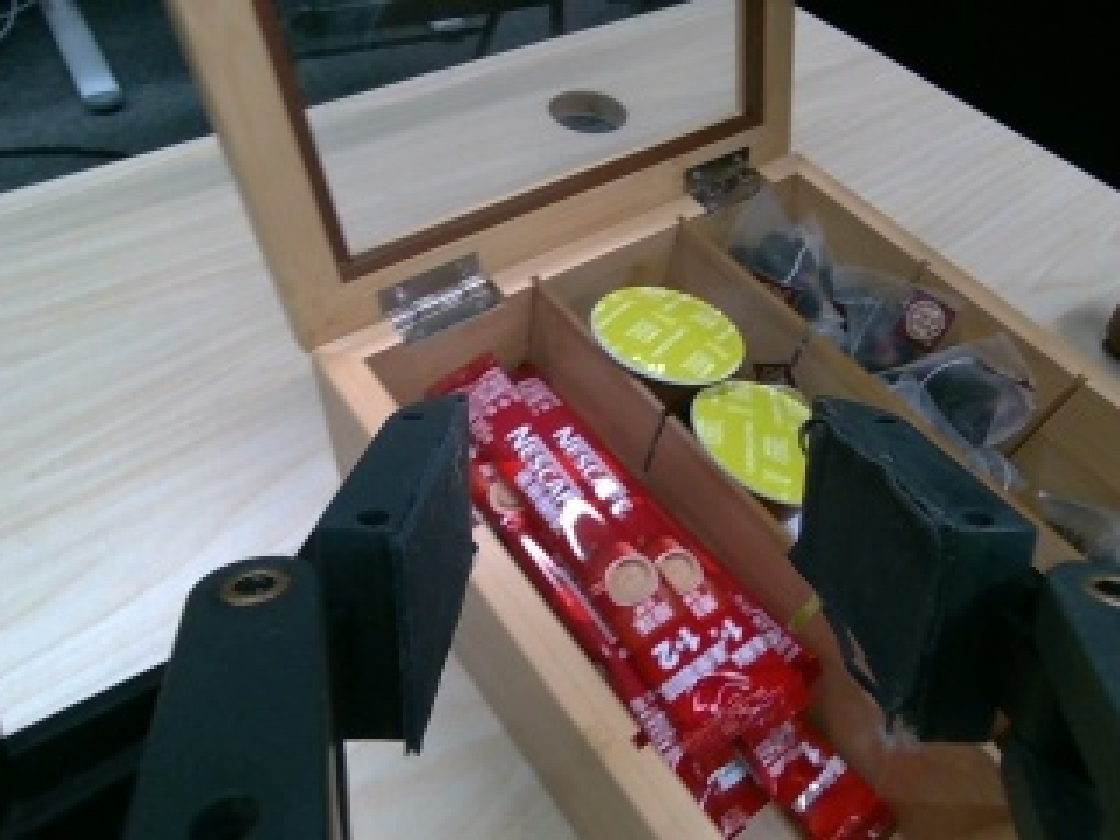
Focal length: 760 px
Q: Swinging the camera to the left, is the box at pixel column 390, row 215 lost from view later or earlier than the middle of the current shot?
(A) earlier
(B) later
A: (B)
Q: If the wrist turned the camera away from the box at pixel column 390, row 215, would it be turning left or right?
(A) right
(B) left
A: (A)
